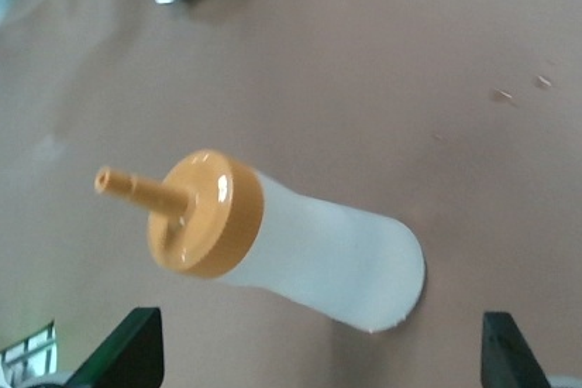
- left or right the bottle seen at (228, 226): left
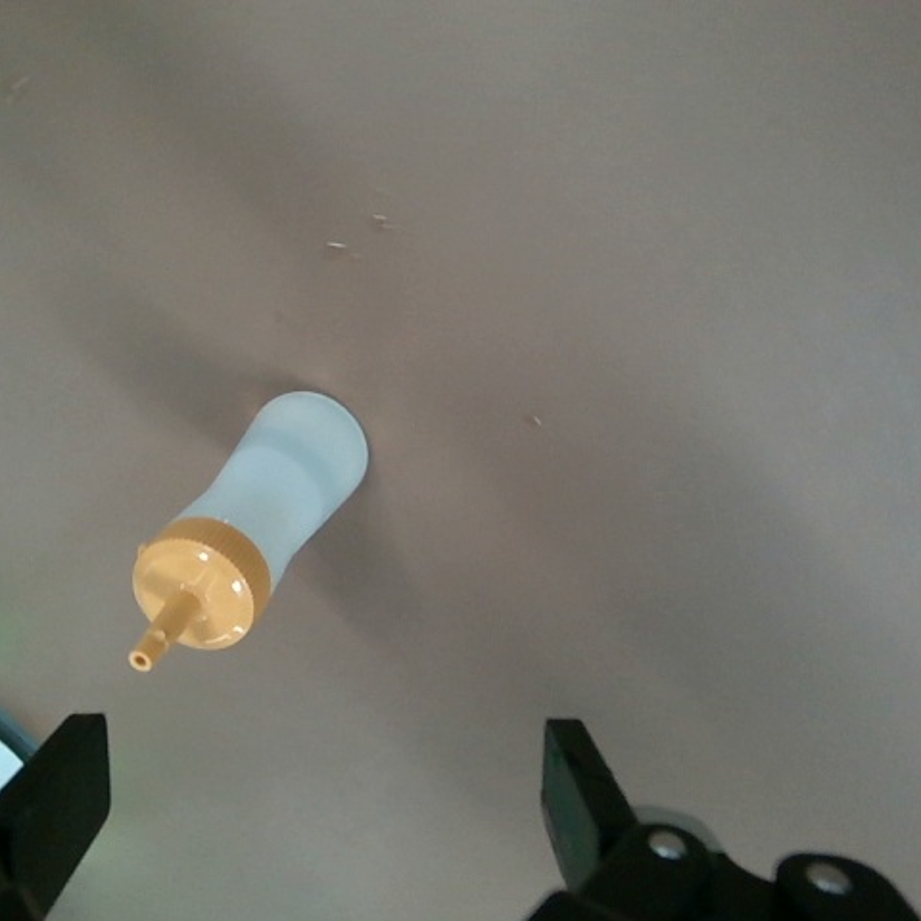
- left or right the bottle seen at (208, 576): left
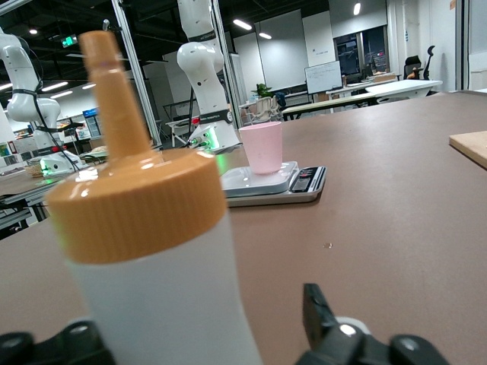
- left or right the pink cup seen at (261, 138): right
